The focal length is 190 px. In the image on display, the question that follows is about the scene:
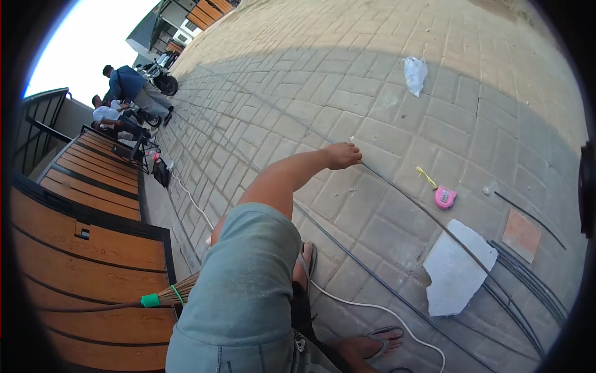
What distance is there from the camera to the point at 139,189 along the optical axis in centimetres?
208.6

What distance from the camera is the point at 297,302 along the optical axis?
36.4 centimetres

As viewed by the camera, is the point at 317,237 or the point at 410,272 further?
the point at 317,237

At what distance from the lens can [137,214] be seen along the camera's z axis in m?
1.418

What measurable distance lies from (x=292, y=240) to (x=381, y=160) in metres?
0.528

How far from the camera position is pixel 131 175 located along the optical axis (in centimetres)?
200.3

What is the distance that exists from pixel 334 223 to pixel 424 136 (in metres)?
0.461

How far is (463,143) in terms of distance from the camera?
491mm

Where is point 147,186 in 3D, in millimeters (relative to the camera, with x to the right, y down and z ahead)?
(-2216, -51, 2051)

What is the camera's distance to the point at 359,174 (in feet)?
2.153

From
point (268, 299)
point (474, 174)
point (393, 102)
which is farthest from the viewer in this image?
point (393, 102)

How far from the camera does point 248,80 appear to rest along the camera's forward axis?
1366 millimetres

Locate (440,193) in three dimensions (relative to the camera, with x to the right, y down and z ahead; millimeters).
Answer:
(418, 11, 474)

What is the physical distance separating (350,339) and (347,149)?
23.77 inches

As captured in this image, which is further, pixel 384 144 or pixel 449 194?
pixel 384 144

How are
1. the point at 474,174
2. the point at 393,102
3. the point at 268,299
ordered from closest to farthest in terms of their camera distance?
the point at 268,299 → the point at 474,174 → the point at 393,102

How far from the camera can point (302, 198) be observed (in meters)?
0.758

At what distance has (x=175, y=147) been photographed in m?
1.914

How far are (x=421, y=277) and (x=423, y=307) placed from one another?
0.102 meters

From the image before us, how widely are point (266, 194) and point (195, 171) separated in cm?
131.8

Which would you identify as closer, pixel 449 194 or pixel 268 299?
pixel 268 299

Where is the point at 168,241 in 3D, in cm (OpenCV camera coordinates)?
(-91.3, 35.2, 102.6)

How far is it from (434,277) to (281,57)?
63.05 inches
